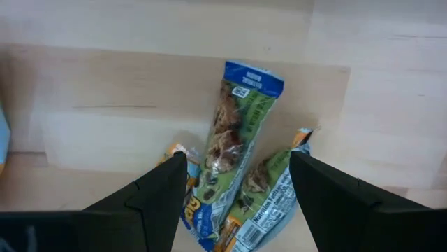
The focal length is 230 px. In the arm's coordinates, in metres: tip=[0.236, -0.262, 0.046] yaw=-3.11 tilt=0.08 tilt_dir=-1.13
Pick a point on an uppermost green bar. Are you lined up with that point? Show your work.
Uppermost green bar: at (236, 140)
Going straight down, the gripper lands at: (241, 142)
Gap right in the image ≈ -0.002 m
Gap up in the image ≈ 0.001 m
Image right, in the arm's axes = (cos(yaw), sin(yaw)) = (cos(-3.11), sin(-3.11)) = (-1.000, -0.032)
Image up, in the arm's axes = (-sin(yaw), cos(yaw)) = (0.032, -1.000)
Move = gap right · image right + gap up · image up = -0.002 · (-1.000, -0.032) + 0.001 · (0.032, -1.000) = (0.002, -0.001) m
Target = tip + move = (0.236, -0.262) + (0.002, -0.001) = (0.238, -0.263) m
Distance to move = √(0.002² + (-0.001)²) = 0.002 m
Lined up (within 0.02 m)? 0.002 < 0.02, so yes
